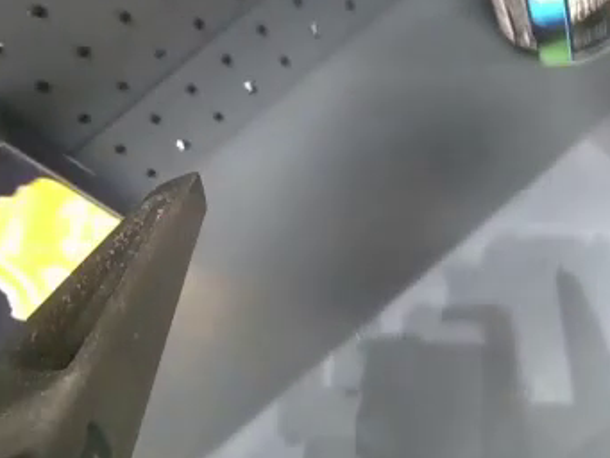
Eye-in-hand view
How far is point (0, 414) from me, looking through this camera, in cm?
7.5 cm
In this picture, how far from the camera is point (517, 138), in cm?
27.6 cm
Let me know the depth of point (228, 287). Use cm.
30.7 cm
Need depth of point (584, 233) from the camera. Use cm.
24.1 cm
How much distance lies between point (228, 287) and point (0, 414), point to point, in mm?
232 mm
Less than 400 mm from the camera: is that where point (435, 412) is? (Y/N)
Y
